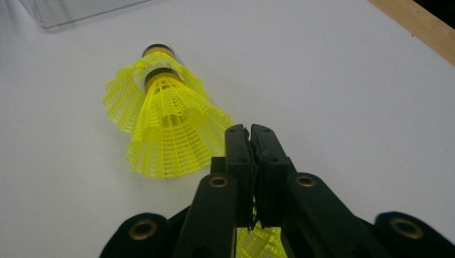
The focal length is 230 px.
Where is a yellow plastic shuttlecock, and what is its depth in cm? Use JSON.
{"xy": [161, 110], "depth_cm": 12.4}
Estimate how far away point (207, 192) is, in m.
0.07
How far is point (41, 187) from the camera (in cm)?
15.1
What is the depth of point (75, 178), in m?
0.15
